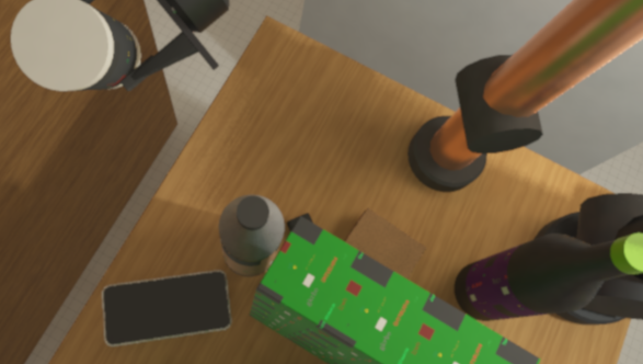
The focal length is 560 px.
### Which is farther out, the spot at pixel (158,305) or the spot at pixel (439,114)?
the spot at pixel (439,114)

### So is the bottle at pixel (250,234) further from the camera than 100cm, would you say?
no

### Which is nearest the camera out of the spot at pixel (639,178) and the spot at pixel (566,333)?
the spot at pixel (566,333)

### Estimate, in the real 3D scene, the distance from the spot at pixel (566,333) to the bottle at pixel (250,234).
45.6cm

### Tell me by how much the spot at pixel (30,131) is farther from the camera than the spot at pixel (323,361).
13.8cm

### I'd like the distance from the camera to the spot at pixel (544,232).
73.9cm

